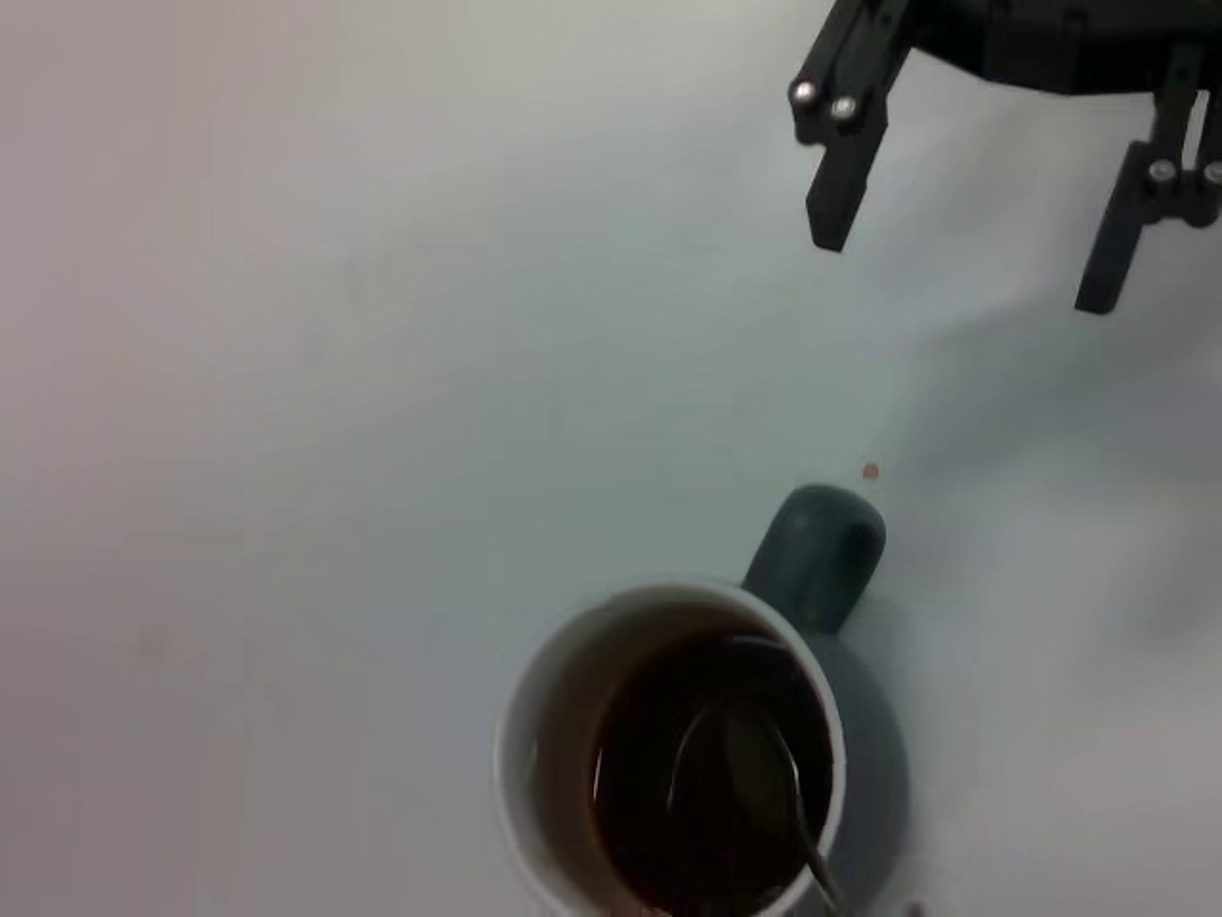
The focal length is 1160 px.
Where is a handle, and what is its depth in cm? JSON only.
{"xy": [816, 558], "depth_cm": 26.5}
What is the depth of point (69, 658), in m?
0.411
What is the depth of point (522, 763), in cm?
26.8
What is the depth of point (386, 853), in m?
0.352
